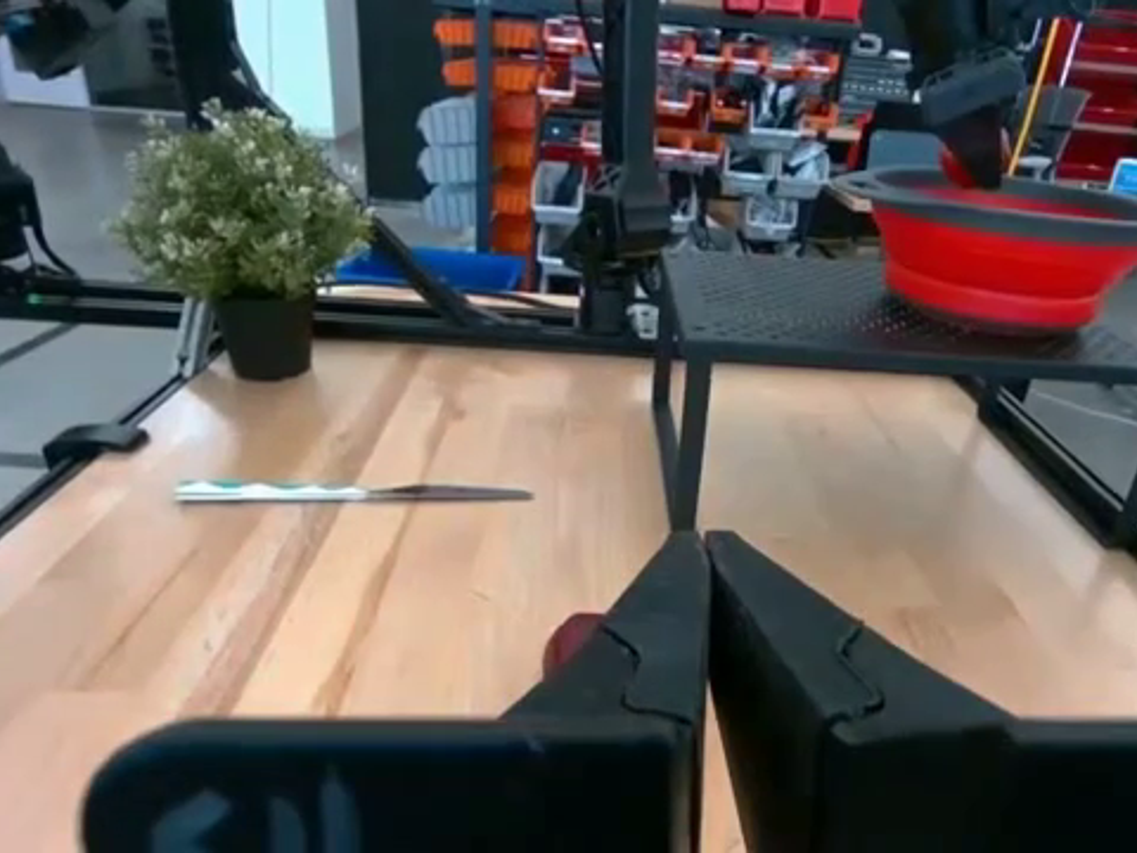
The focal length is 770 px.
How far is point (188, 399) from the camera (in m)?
0.624
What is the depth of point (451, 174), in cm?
276.7
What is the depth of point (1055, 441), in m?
0.628
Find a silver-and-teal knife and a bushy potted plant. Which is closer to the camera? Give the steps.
Silver-and-teal knife: pixel (197, 489), depth ≈ 50.0 cm
Bushy potted plant: pixel (238, 226), depth ≈ 55.5 cm
Depths: 50.0 < 55.5
Answer: silver-and-teal knife
